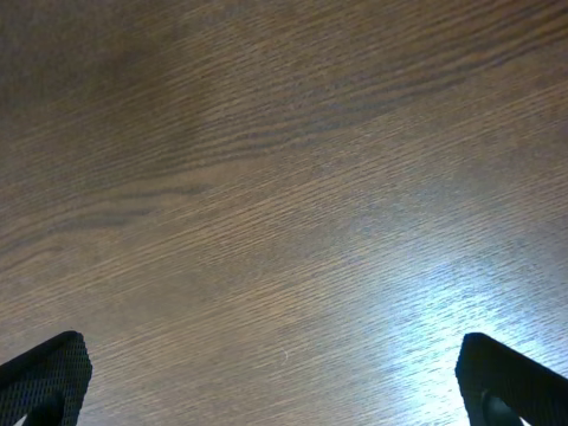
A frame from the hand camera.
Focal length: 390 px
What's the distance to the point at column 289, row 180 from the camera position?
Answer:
23.4 cm, roughly.
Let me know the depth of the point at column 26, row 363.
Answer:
Close to 7.2 cm.
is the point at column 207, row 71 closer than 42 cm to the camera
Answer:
yes
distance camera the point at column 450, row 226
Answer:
About 24.0 cm.
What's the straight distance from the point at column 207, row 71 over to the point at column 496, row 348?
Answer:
My estimate is 20.3 cm.
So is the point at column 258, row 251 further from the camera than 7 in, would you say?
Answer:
yes
